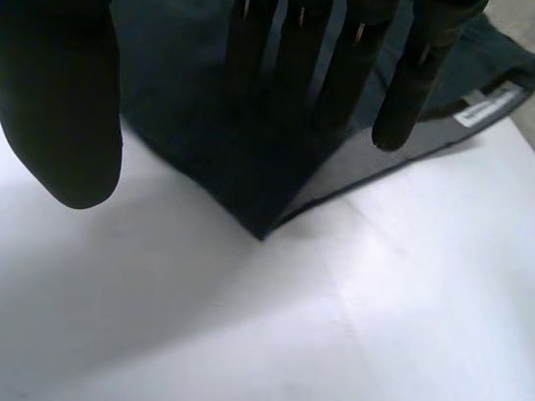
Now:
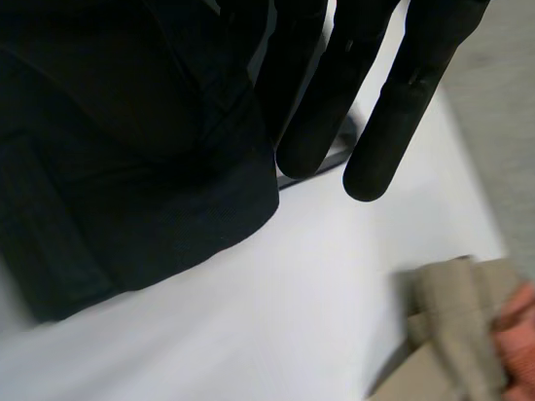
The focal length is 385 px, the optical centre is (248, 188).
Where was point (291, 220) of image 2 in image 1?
[418, 314]
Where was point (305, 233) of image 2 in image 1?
[438, 332]
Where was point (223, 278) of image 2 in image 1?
[346, 390]
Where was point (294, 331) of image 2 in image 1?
out of view
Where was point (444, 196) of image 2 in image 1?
out of view
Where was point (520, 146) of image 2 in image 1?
out of view
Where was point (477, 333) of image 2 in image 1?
out of view
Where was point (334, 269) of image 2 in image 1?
[483, 385]
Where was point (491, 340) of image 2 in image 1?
out of view
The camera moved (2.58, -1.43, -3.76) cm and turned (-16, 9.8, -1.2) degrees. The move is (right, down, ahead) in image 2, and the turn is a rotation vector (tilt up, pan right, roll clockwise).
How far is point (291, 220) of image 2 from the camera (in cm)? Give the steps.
Same point in image 1: (418, 314)
Lens distortion: small
With the camera's turn undone = (418, 314) rotated by (16, -9.8, 1.2) degrees = (336, 201)
Parallax in x = 336 − 291 = 45 px
Pixels from centre = 336 − 248 = 88 px
Depth = (focal length × move right − pixels from centre × move ahead) / parallax = (385 × 2.58 − 88 × (-3.76)) / 45 = (993.3 − (-330.88)) / 45 = 1324.18 / 45 = 29.4 cm
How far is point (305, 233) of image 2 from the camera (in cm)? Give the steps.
Same point in image 1: (438, 332)
Lens distortion: small
With the camera's turn undone = (438, 332) rotated by (16, -9.8, 1.2) degrees = (351, 216)
Parallax in x = 351 − 305 = 46 px
Pixels from centre = 351 − 248 = 103 px
Depth = (focal length × move right − pixels from centre × move ahead) / parallax = (385 × 2.58 − 103 × (-3.76)) / 46 = (993.3 − (-387.28)) / 46 = 1380.58 / 46 = 30.0 cm
